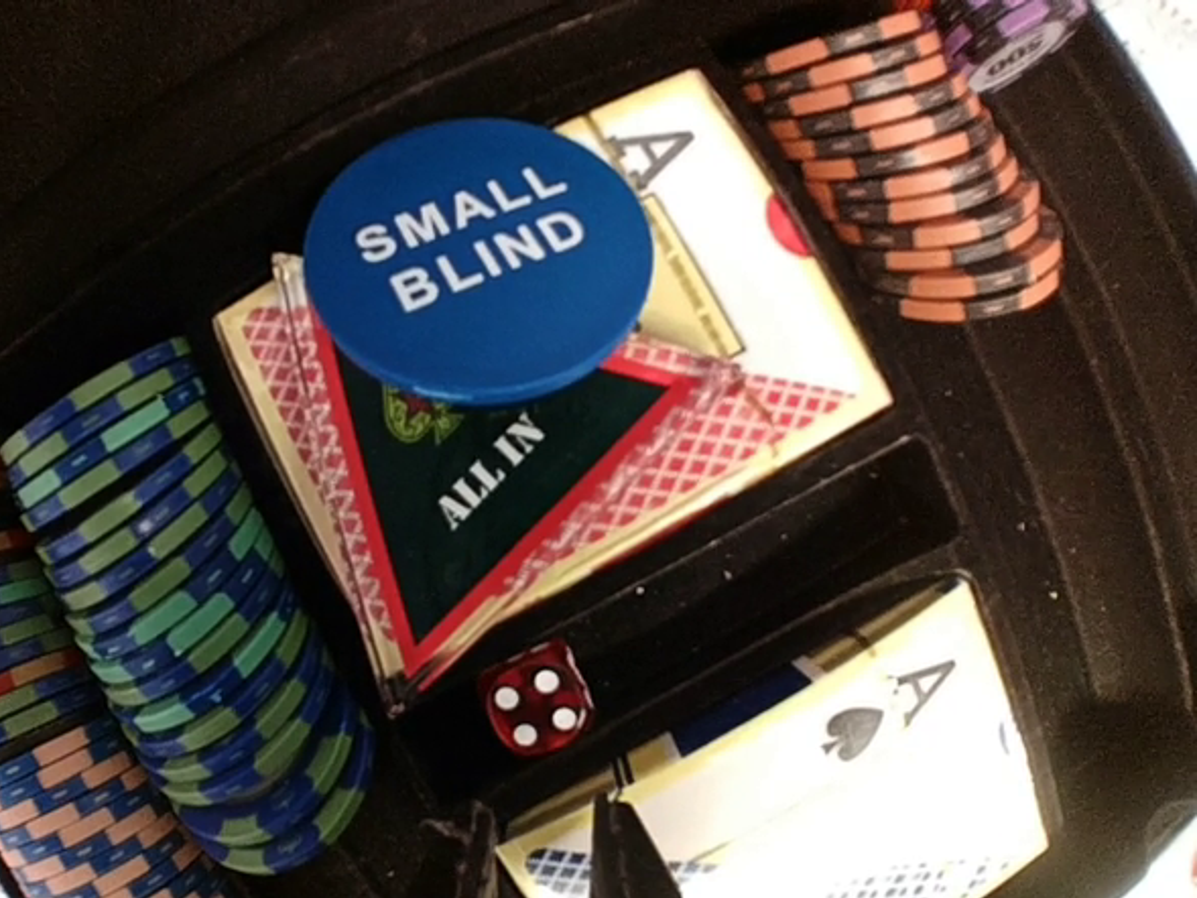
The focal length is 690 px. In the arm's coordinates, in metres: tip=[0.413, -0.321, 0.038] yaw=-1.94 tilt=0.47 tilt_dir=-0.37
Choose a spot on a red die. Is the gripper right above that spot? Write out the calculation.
Red die: pixel (535, 691)
Going straight down, the gripper lands at: (543, 800)
Offset right in the image ≈ -0.001 m
Offset up in the image ≈ 0.018 m
Image right, in the arm's axes = (cos(yaw), sin(yaw)) = (cos(-1.94), sin(-1.94)) = (-0.361, -0.933)
Image up, in the arm's axes = (-sin(yaw), cos(yaw)) = (0.933, -0.361)
Move = offset right × image right + offset up × image up = -0.001 × (-0.361, -0.933) + 0.018 × (0.933, -0.361) = (0.017, -0.006) m
Goal = tip + move = (0.413, -0.321) + (0.017, -0.006) = (0.430, -0.327) m
Length of the move = √(0.017² + (-0.006)²) = 0.018 m
Lined up (within 0.02 m)? 0.018 < 0.02, so yes
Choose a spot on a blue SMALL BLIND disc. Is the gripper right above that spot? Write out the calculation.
Blue SMALL BLIND disc: pixel (480, 252)
Going straight down, the gripper lands at: (543, 800)
Offset right in the image ≈ -0.008 m
Offset up in the image ≈ 0.082 m
Image right, in the arm's axes = (cos(yaw), sin(yaw)) = (cos(-1.94), sin(-1.94)) = (-0.361, -0.933)
Image up, in the arm's axes = (-sin(yaw), cos(yaw)) = (0.933, -0.361)
Move = offset right × image right + offset up × image up = -0.008 × (-0.361, -0.933) + 0.082 × (0.933, -0.361) = (0.079, -0.022) m
Goal = tip + move = (0.413, -0.321) + (0.079, -0.022) = (0.492, -0.343) m
Length of the move = √(0.079² + (-0.022)²) = 0.082 m
Lined up (within 0.02 m)? 0.082 ≥ 0.02, so no
